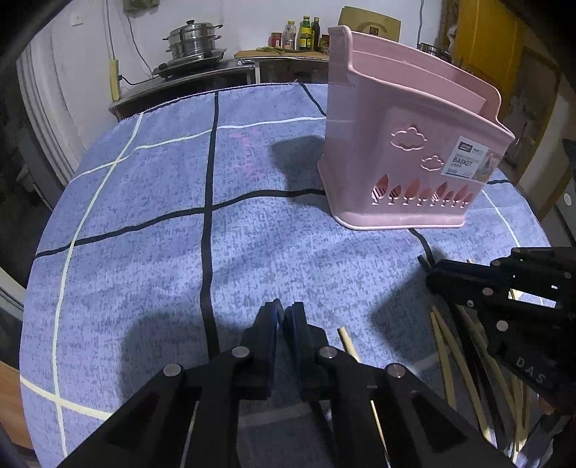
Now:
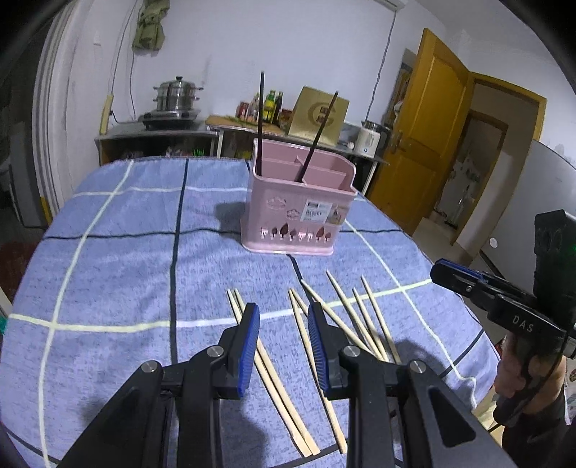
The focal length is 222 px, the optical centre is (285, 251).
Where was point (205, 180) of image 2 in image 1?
[246, 113]
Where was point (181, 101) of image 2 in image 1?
[200, 43]
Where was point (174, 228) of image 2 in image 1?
[203, 199]
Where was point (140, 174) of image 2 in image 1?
[151, 126]
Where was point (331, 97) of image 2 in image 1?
[380, 15]
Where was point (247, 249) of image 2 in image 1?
[346, 226]
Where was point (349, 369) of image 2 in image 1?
on the gripper
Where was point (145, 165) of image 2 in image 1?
[159, 113]
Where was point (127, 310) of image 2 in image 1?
hidden
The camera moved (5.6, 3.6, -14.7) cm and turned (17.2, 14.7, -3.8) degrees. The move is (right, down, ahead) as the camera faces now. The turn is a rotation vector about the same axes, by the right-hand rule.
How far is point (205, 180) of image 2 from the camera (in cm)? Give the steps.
Match in image 1: (246, 113)
Lens distortion: too large to triangulate
Estimated depth ≈ 45.3 cm
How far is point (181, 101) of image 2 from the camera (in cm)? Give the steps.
Match in image 1: (200, 43)
Lens distortion: too large to triangulate
Estimated depth ≈ 94.1 cm
